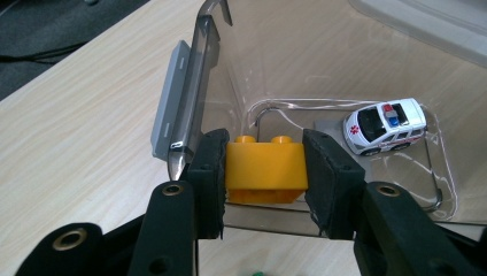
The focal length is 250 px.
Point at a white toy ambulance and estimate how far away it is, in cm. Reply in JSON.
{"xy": [384, 125], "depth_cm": 21.3}
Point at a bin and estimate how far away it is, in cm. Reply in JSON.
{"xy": [322, 75], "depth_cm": 28.9}
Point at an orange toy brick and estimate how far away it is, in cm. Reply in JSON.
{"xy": [264, 171], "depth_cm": 9.6}
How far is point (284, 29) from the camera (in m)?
0.32
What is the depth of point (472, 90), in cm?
26.3
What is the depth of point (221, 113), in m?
0.19
